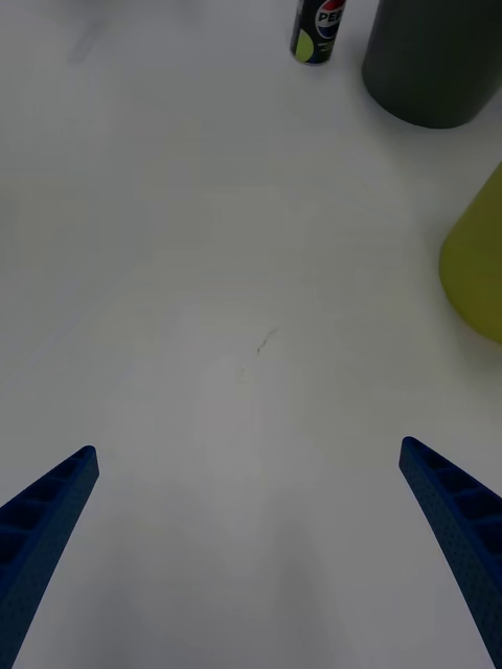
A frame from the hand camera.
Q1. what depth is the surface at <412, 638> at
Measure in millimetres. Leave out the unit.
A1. 284

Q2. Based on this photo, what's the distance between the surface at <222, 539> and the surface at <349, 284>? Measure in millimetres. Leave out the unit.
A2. 245

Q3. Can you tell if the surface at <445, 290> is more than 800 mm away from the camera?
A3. no

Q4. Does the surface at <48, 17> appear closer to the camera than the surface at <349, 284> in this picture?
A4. no

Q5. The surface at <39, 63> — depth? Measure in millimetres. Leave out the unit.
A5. 446

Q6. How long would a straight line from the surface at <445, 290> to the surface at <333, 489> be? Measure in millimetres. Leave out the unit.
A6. 223

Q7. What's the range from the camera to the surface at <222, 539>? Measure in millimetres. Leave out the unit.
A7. 291

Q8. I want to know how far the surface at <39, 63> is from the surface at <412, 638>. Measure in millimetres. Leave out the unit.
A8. 638

